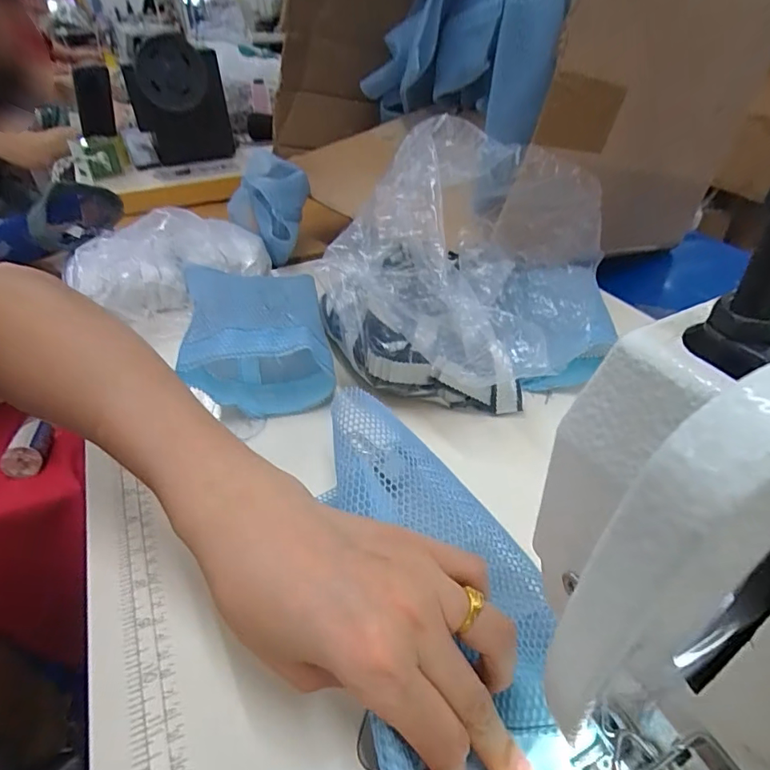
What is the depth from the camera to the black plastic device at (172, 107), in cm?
90.3
